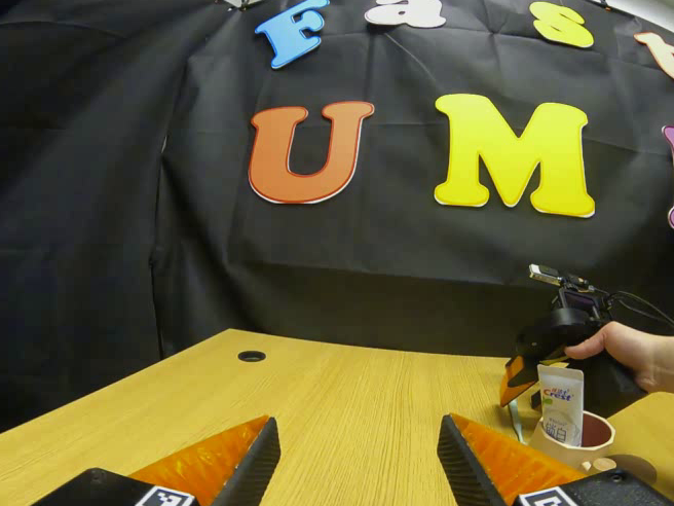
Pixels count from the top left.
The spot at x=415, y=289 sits 641 mm from the camera.
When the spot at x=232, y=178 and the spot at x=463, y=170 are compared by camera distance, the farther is the spot at x=232, y=178.
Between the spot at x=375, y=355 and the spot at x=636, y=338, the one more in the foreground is the spot at x=636, y=338.
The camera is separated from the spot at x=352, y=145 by 686 mm.
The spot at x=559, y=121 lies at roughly 556 mm from the camera.
